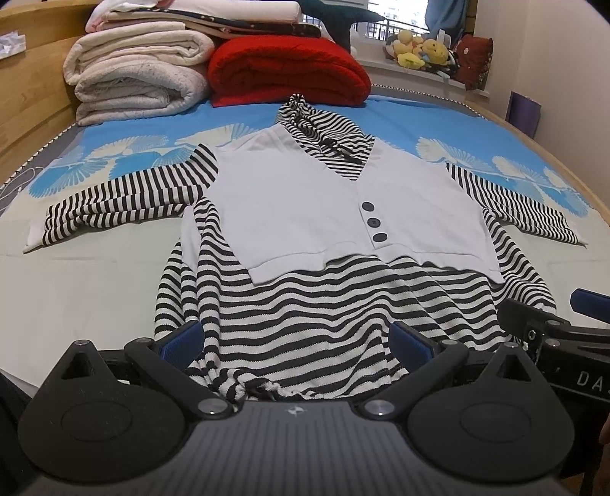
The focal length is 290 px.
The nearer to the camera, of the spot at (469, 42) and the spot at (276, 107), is the spot at (276, 107).
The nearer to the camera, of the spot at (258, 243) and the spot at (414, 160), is the spot at (258, 243).
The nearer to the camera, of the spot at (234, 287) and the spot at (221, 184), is the spot at (234, 287).
